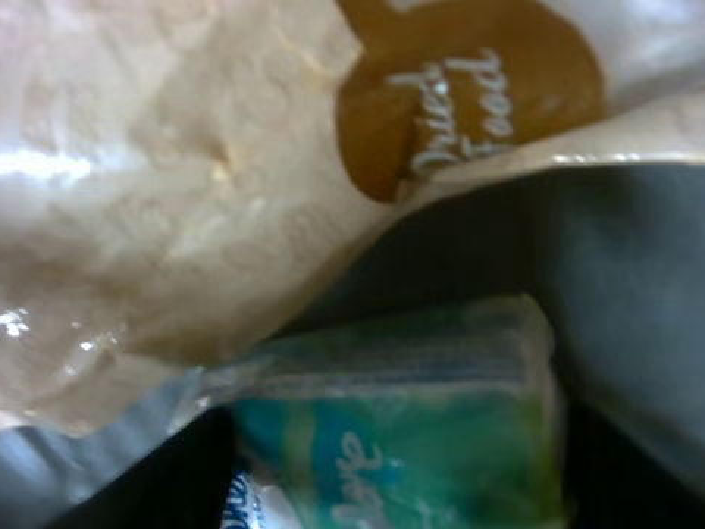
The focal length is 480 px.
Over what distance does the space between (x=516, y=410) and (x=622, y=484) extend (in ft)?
0.06

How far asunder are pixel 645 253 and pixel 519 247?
0.071 feet

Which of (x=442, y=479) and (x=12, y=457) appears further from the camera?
(x=12, y=457)

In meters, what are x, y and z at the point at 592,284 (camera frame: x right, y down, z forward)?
(0.044, 0.004, 0.084)

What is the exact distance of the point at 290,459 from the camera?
0.292 ft

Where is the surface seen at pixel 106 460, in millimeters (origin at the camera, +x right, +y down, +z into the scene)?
(-65, 52, 127)

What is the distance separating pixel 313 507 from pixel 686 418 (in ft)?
0.25

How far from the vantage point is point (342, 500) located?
0.09 meters

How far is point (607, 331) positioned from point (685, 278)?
1.6 centimetres

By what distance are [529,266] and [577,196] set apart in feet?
0.05

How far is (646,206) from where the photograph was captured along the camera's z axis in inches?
3.04

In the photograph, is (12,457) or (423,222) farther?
(12,457)

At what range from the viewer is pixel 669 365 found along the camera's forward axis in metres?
0.09

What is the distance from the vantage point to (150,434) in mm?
120

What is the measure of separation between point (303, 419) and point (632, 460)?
0.180 feet

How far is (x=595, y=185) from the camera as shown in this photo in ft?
0.25

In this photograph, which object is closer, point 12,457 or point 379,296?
point 379,296

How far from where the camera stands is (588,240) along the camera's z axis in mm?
81

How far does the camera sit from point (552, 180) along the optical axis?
0.08 m

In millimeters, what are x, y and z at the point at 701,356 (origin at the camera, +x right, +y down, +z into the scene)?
(65, 17, 86)

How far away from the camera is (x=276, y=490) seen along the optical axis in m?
0.09
